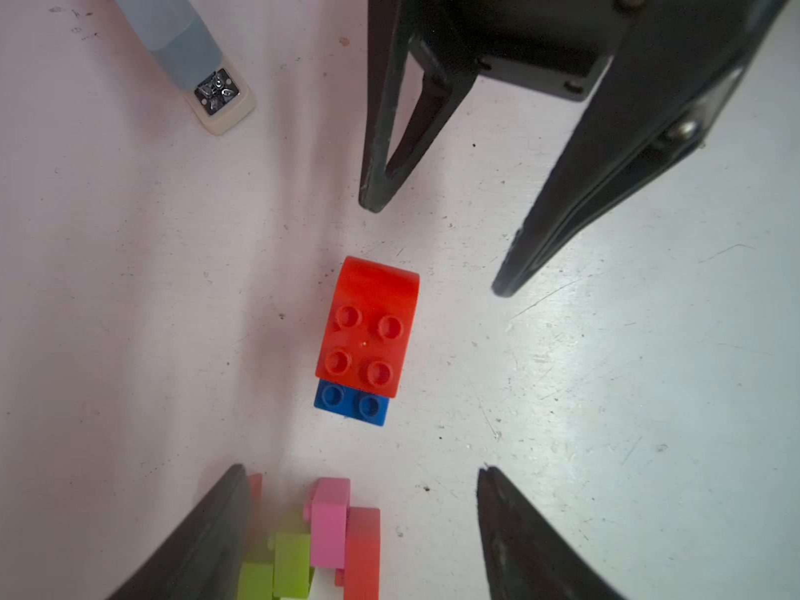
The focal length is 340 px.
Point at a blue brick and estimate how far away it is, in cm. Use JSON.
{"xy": [343, 401], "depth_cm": 13.5}
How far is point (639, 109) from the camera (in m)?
0.083
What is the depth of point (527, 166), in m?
0.226
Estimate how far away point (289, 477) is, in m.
0.217
